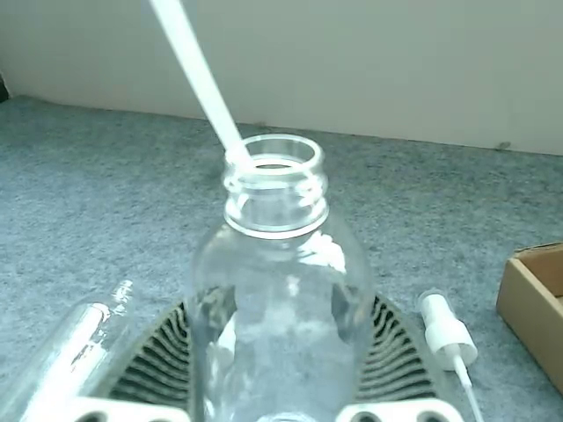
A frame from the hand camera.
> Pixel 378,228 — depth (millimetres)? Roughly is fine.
314 millimeters
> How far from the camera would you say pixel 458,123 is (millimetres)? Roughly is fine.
409 millimeters
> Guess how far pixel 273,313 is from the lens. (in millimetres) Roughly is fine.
98 millimeters
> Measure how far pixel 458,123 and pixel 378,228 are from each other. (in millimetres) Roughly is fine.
174 millimeters
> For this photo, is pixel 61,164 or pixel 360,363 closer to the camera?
Pixel 360,363
